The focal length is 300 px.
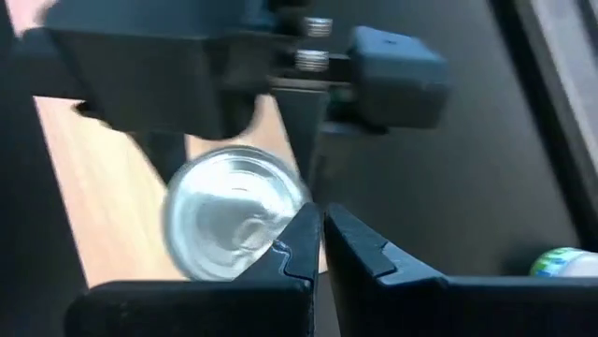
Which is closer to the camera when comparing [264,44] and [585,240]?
[264,44]

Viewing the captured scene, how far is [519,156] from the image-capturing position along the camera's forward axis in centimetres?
33.2

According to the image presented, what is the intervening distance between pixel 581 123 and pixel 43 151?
0.557 m

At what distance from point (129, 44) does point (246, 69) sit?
3.3cm

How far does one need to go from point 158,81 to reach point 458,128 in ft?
1.064

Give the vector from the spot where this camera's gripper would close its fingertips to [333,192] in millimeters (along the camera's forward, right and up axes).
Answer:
(210, 27, -6)

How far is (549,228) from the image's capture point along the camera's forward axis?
0.329 m

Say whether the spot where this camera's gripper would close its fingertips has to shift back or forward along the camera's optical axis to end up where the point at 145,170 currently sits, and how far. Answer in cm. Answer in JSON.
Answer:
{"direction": "forward", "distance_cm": 16.1}

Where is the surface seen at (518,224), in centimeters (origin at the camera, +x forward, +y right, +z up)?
(32.8, 24.1, -6.0)

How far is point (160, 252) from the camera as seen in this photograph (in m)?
0.268

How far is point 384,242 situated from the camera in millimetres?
74

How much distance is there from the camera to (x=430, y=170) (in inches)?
12.86

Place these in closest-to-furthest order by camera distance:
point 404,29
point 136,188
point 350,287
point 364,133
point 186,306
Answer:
point 186,306
point 350,287
point 364,133
point 136,188
point 404,29

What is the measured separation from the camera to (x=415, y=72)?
120mm

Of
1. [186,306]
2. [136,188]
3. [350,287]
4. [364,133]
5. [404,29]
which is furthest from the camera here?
[404,29]

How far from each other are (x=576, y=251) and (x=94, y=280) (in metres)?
0.476

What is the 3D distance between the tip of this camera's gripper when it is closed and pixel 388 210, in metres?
0.231

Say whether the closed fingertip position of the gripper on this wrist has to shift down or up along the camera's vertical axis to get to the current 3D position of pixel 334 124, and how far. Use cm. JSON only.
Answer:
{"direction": "up", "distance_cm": 3.9}

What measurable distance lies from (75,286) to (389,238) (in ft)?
1.065

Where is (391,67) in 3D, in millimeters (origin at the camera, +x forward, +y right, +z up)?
(120, 37, 40)

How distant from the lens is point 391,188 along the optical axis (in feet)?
1.061

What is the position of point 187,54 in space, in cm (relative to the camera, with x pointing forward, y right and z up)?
(8.3, -3.0, 3.1)

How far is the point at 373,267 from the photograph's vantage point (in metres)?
0.063

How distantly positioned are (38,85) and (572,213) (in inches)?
18.46

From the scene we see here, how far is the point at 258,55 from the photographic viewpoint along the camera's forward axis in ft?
0.293

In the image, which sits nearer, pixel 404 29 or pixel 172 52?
pixel 172 52
